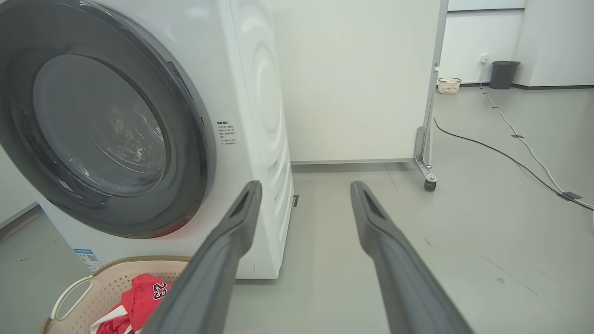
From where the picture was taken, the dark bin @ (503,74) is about 236 centimetres away.
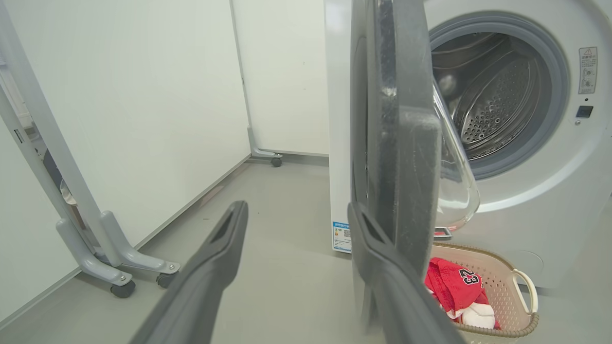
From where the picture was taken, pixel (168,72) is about 93 centimetres away.
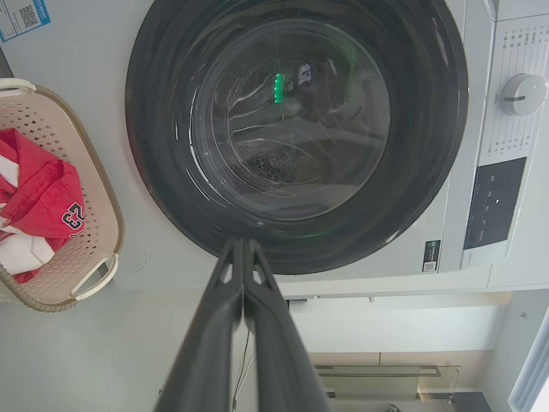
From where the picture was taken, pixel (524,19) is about 37 centimetres away.
